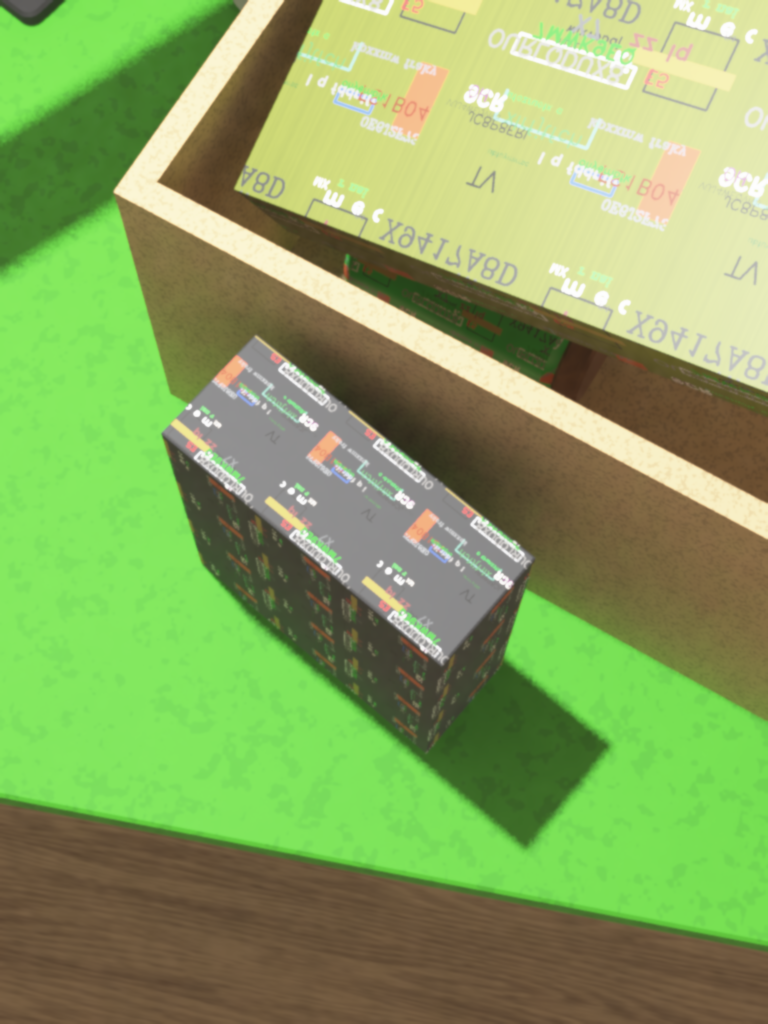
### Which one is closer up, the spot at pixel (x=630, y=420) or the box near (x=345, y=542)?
the box near (x=345, y=542)

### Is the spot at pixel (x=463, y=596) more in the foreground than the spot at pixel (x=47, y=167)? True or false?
true

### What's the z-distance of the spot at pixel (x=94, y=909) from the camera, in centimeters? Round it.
152 cm

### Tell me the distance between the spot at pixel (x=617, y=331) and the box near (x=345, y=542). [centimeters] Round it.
14 cm

